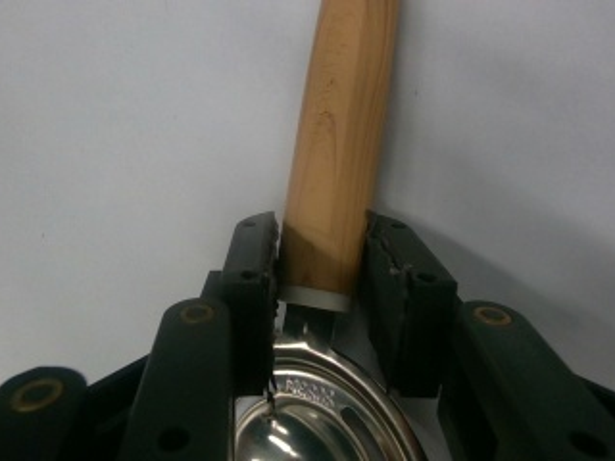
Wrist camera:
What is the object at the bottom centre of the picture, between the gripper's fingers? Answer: It is the round, shiny metal head of a kitchen utensil, which looks like a ladle or strainer.
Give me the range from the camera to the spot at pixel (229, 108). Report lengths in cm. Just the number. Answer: 12.9
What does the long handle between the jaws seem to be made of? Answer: It seems to be made of light brown wood.
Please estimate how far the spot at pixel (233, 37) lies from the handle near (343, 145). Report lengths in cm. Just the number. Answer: 6.7
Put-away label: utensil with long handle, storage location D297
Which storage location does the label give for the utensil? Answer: The label gives storage location D297.
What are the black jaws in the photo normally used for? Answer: Gripping and holding objects
